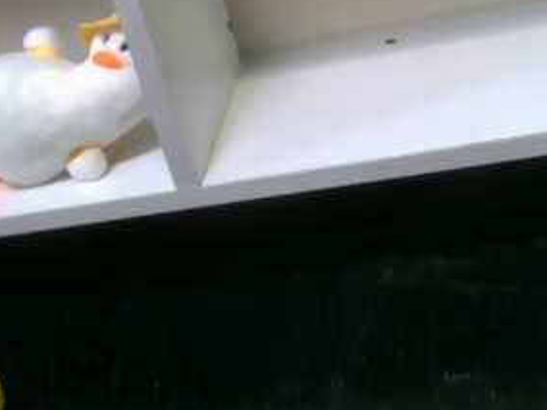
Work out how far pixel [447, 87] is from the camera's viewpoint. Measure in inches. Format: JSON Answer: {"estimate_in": 14.2}
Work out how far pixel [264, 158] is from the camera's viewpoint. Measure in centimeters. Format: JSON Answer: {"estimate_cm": 33.3}
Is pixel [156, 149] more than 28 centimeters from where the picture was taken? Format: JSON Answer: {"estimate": true}
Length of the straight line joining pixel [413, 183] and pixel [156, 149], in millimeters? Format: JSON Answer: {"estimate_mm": 154}
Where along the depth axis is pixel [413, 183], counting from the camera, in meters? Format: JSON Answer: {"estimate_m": 0.381}
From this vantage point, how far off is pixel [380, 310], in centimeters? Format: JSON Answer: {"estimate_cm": 34.4}
